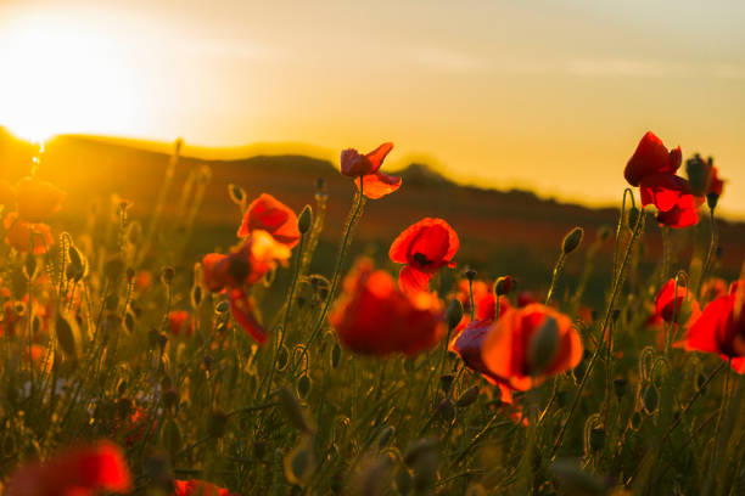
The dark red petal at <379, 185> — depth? It's about 77.7 cm away.
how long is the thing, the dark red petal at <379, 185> That's around 3.4 cm.
